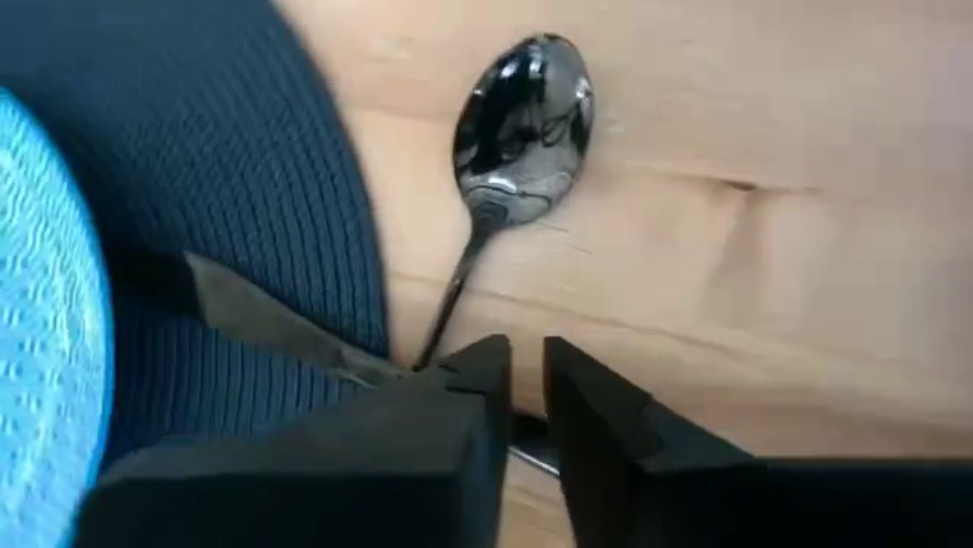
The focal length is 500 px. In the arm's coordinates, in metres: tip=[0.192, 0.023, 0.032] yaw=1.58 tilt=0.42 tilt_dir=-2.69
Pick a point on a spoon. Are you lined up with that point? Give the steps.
Spoon: pixel (522, 99)
Going straight down, the gripper lands at: (544, 339)
Error right in the picture ≈ -0.005 m
Error up in the picture ≈ 0.070 m
Picture right, in the arm's axes = (cos(yaw), sin(yaw)) = (cos(1.58), sin(1.58)) = (-0.009, 1.000)
Picture up, in the arm's axes = (-sin(yaw), cos(yaw)) = (-1.000, -0.009)
Move = error right × picture right + error up × picture up = -0.005 × (-0.009, 1.000) + 0.070 × (-1.000, -0.009) = (-0.070, -0.006) m
Goal = tip + move = (0.192, 0.023) + (-0.070, -0.006) = (0.122, 0.017) m
Length of the move = √((-0.070)² + (-0.006)²) = 0.070 m
Lined up (within 0.02 m)? 0.070 ≥ 0.02, so no
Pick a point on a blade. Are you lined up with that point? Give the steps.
Blade: pixel (260, 317)
Going straight down, the gripper lands at: (544, 339)
Error right in the picture ≈ -0.091 m
Error up in the picture ≈ 0.006 m
Picture right, in the arm's axes = (cos(yaw), sin(yaw)) = (cos(1.58), sin(1.58)) = (-0.009, 1.000)
Picture up, in the arm's axes = (-sin(yaw), cos(yaw)) = (-1.000, -0.009)
Move = error right × picture right + error up × picture up = -0.091 × (-0.009, 1.000) + 0.006 × (-1.000, -0.009) = (-0.005, -0.091) m
Goal = tip + move = (0.192, 0.023) + (-0.005, -0.091) = (0.187, -0.068) m
Length of the move = √((-0.005)² + (-0.091)²) = 0.091 m
Lined up (within 0.02 m)? 0.091 ≥ 0.02, so no
